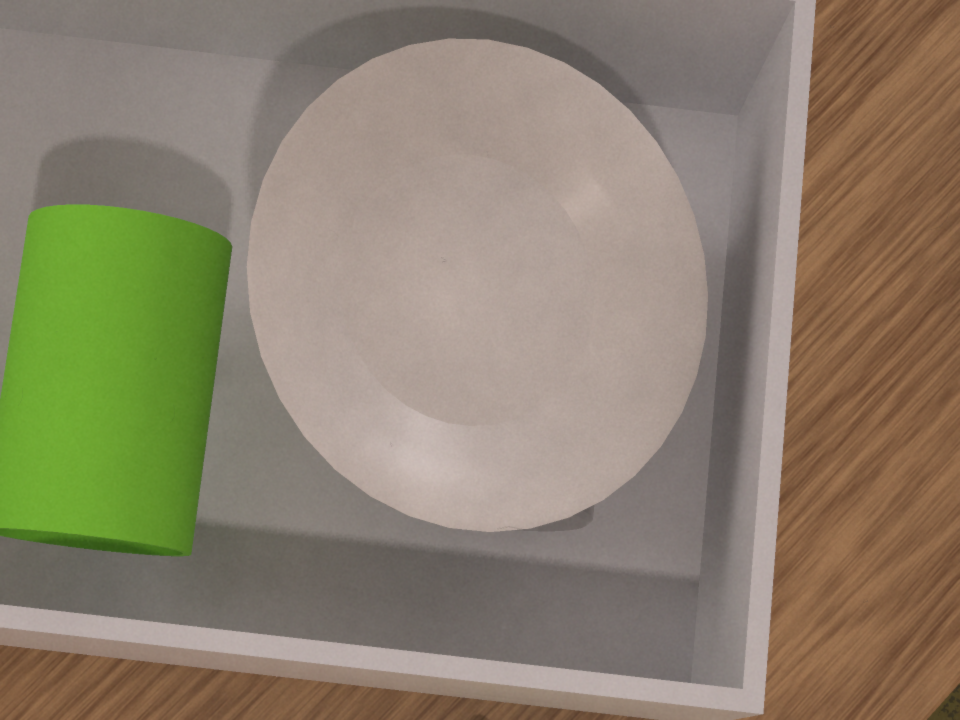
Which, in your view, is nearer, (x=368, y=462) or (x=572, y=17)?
(x=368, y=462)

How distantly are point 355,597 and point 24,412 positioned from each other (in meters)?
0.16

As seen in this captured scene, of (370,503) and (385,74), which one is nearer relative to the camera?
(385,74)

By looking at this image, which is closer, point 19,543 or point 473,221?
point 473,221

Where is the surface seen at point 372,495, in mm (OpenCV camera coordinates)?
(-35, 45, 606)

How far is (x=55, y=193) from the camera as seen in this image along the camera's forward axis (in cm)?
75.5

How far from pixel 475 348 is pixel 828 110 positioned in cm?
22.6

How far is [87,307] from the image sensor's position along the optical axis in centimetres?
63.1

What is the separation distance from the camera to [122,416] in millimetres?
627

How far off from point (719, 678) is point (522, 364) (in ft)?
0.43

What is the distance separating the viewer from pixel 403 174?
64.2cm

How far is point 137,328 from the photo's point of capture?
633 millimetres

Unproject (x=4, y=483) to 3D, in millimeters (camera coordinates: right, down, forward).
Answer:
(-163, 42, 629)

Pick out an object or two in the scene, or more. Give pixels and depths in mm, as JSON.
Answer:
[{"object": "plate", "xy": [477, 285], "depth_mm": 648}]

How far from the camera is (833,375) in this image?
2.475 ft

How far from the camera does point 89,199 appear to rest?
2.477 feet

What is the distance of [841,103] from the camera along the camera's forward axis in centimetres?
78.1

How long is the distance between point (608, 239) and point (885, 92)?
0.611ft
